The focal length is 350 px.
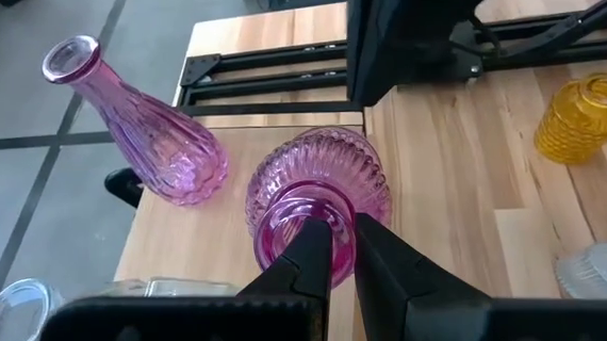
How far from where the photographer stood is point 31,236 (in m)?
1.565

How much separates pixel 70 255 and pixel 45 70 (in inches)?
62.59

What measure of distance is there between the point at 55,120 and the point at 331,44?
1.948 metres

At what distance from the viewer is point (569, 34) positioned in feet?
1.342

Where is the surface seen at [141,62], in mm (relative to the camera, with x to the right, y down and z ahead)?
(-923, -616, 1981)

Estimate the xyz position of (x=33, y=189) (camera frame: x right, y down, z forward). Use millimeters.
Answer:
(-1305, 90, 1695)

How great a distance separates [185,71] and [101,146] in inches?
56.10

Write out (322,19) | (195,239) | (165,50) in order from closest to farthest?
1. (195,239)
2. (322,19)
3. (165,50)

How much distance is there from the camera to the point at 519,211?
0.378 metres

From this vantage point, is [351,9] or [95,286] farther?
[95,286]

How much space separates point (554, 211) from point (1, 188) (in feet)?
7.353

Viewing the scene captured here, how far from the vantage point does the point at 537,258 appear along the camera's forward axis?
1.158 ft

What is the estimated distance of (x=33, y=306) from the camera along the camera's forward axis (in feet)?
0.544

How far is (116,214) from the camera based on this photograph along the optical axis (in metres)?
1.520

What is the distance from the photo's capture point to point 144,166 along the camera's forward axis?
10.09 inches

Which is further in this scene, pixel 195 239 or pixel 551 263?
pixel 551 263

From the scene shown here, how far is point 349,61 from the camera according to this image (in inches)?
6.34

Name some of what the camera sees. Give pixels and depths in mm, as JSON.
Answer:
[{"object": "tall pink vase", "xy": [131, 124], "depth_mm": 230}]
